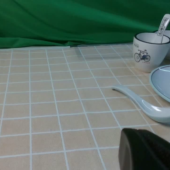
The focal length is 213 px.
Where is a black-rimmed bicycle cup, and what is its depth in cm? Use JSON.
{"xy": [149, 55], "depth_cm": 45.4}
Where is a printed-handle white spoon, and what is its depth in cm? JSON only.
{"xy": [164, 23], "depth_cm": 47.7}
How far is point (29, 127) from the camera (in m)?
0.337
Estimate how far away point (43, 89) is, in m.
0.432
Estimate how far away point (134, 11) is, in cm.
61.2
